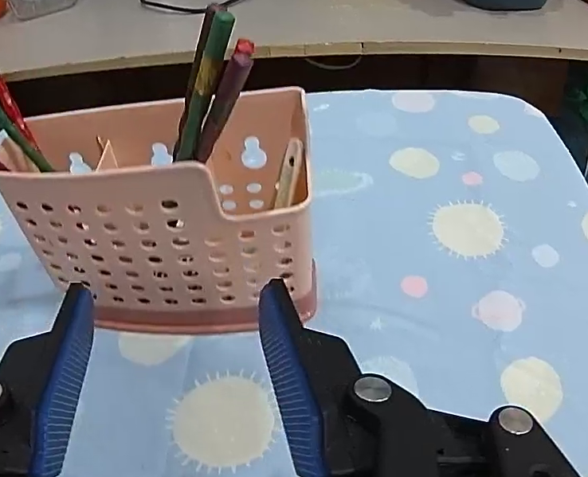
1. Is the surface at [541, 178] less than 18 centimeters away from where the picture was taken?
No
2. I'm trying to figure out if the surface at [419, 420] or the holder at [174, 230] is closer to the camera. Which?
surface at [419, 420]
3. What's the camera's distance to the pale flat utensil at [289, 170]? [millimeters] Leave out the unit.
305
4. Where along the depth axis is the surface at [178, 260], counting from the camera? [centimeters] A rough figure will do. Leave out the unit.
29
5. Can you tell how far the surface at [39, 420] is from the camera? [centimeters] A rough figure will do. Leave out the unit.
7
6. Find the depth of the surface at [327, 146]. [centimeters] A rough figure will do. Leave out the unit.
47
